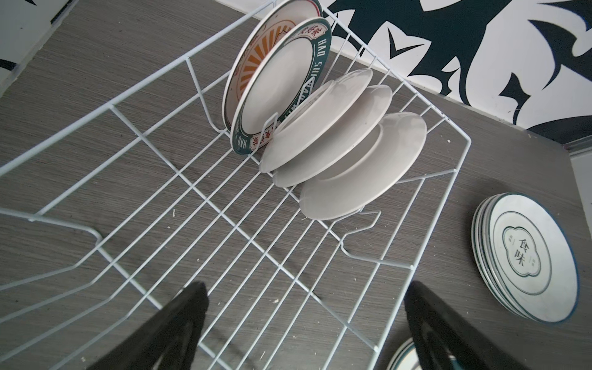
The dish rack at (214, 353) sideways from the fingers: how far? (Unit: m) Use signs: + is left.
+0.104
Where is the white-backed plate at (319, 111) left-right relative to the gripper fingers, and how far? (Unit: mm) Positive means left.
-18
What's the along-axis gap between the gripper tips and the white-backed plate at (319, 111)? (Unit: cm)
15.5
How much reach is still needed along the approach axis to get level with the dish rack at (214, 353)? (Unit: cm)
6.8
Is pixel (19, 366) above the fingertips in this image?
no
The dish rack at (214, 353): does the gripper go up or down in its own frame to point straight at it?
down
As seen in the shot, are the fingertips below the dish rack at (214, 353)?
no
